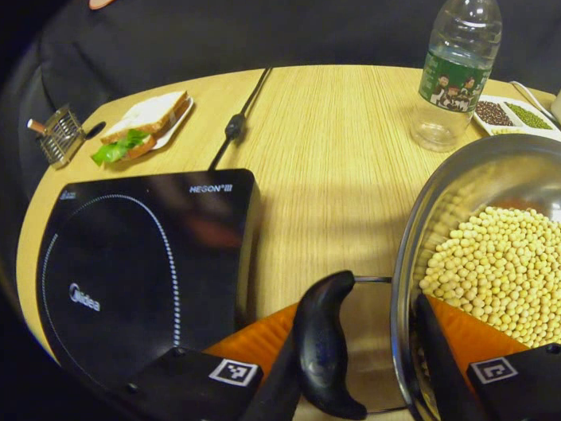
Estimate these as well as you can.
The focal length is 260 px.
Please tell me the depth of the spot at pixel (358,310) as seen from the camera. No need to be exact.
16 centimetres.
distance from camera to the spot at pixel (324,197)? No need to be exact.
21 centimetres.
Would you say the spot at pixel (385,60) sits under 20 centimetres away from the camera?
No.
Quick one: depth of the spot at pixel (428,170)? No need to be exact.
21 centimetres.
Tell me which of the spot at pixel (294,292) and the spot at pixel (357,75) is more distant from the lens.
The spot at pixel (357,75).
